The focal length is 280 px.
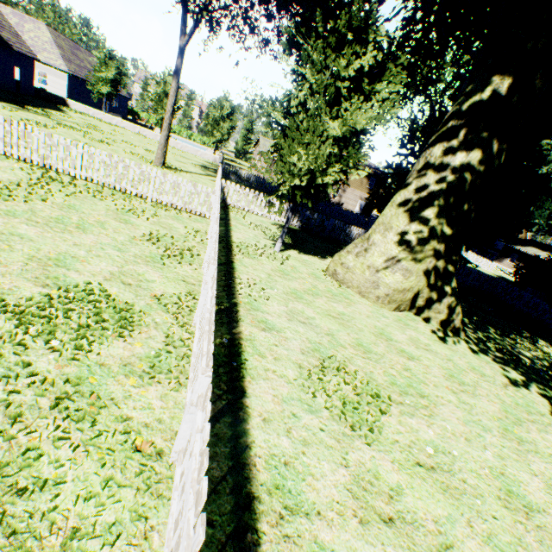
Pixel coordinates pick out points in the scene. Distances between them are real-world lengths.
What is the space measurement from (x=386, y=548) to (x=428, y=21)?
949 inches

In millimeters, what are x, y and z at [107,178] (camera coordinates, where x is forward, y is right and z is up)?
(10484, -6405, 3686)

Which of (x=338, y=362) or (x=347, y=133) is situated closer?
(x=338, y=362)

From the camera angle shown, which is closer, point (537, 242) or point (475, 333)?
point (475, 333)

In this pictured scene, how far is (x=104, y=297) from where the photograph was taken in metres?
4.94

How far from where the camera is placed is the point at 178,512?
242 centimetres

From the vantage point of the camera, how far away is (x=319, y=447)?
385cm

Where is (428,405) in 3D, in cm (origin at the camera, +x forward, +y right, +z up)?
(563, 311, -265)

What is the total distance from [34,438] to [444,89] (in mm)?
40990

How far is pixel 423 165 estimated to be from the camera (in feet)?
30.2

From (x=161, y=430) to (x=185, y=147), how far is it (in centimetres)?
3829

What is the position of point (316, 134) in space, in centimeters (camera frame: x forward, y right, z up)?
(807, 120, 412)

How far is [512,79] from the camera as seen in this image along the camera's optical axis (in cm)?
785

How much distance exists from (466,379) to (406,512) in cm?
511

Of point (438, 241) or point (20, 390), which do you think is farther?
point (438, 241)

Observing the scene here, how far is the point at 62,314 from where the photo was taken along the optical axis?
430 centimetres

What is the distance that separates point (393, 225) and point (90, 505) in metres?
9.93

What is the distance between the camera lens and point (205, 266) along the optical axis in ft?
22.8

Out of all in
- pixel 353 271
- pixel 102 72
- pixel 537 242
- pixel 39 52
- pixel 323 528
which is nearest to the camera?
pixel 323 528

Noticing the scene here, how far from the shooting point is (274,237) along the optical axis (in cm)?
1297

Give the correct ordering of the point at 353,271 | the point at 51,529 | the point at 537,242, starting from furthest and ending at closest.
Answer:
the point at 537,242 → the point at 353,271 → the point at 51,529

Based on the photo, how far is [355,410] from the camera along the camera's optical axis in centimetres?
477

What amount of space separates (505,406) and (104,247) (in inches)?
411
